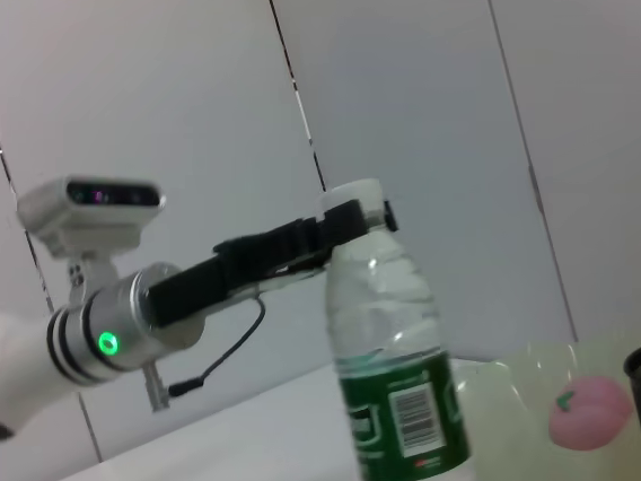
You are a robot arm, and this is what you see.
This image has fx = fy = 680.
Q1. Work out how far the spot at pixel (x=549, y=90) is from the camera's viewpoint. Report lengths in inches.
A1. 24.4

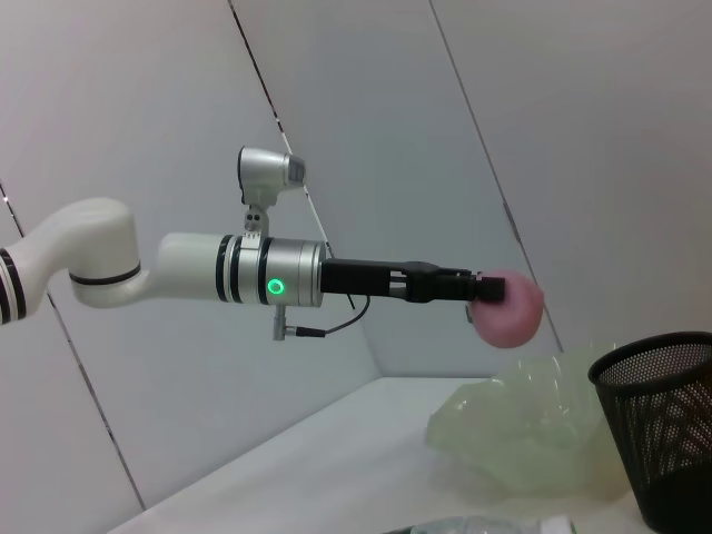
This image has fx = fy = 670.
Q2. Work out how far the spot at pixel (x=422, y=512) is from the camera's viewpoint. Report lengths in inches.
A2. 23.2

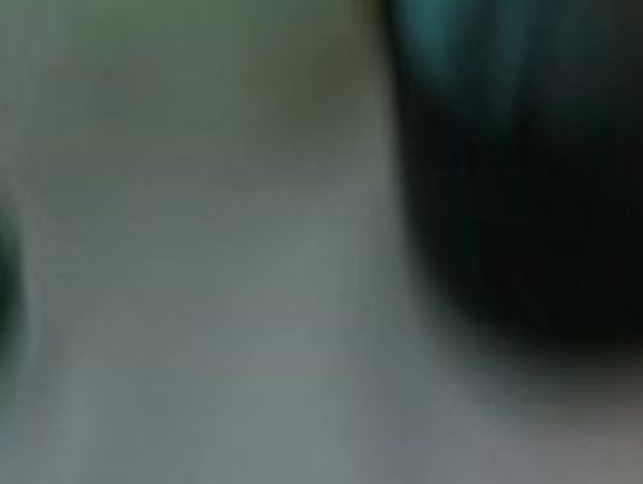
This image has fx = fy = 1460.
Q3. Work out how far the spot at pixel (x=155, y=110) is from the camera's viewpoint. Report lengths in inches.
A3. 16.7

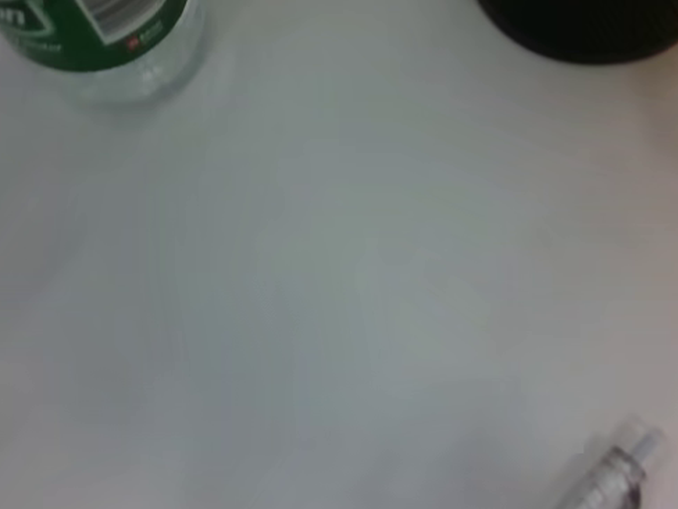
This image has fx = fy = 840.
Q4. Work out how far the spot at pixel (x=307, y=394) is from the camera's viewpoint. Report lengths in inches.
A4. 9.3

